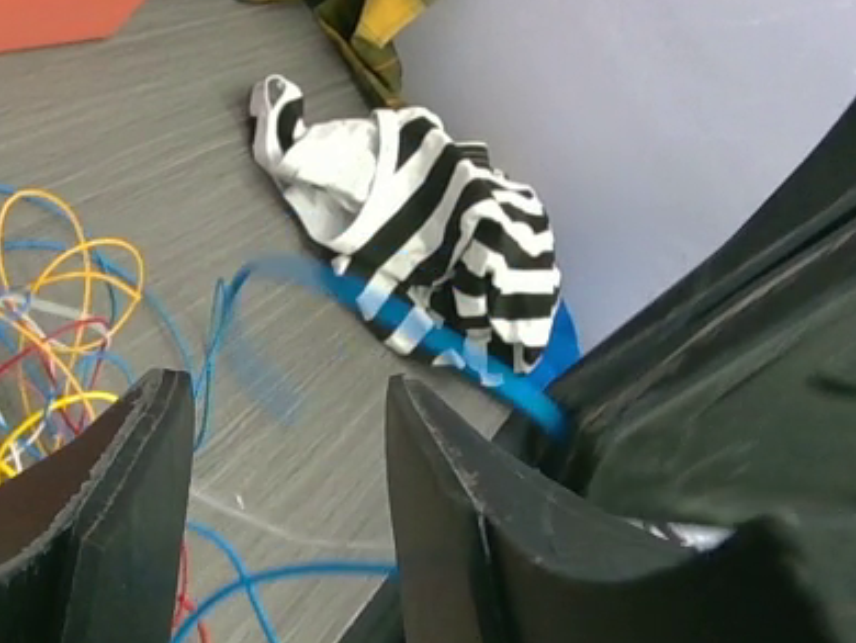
lateral correction for the black-and-white striped cloth @ <413, 213> (millimetres) = right: 80
end effector to the black-and-white striped cloth @ <413, 213> axial (millimetres) = 332
